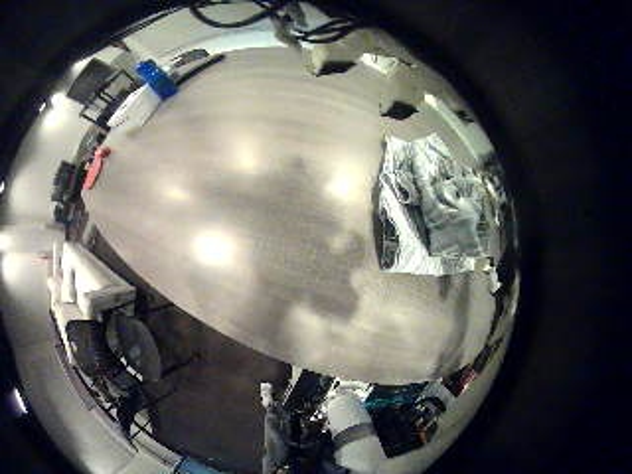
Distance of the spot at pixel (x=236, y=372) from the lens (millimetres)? approximately 1033mm
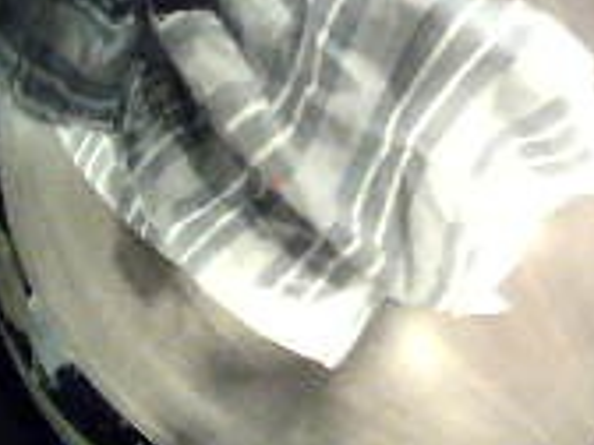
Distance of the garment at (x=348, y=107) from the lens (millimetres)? approximately 110mm
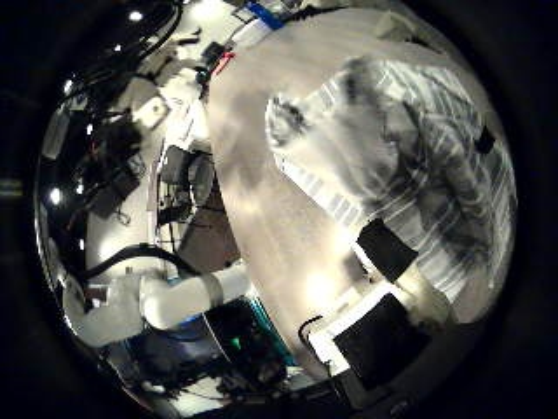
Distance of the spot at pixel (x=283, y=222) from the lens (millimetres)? approximately 233mm
